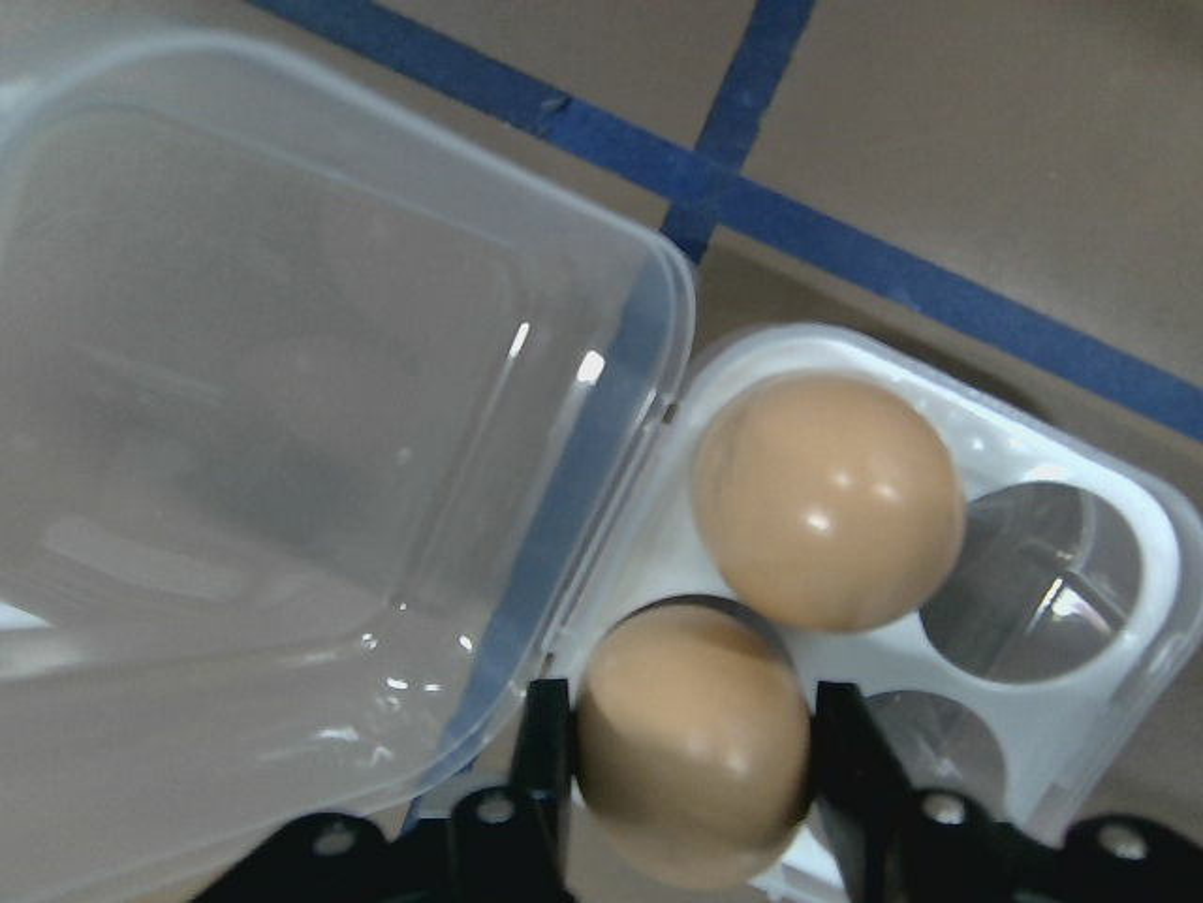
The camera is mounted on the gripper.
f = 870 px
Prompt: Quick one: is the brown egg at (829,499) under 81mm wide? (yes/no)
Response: Yes.

